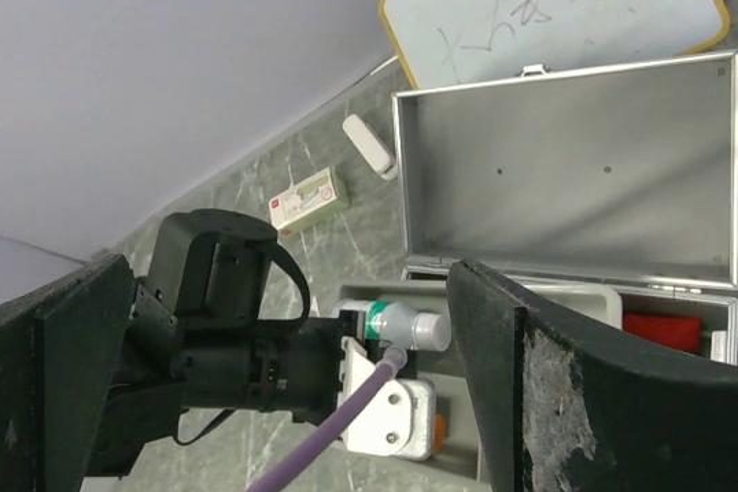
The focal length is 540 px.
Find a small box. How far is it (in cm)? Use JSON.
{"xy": [316, 198], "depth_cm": 72.7}
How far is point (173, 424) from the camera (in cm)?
30.4
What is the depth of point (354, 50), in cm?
77.8
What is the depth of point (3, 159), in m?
0.828
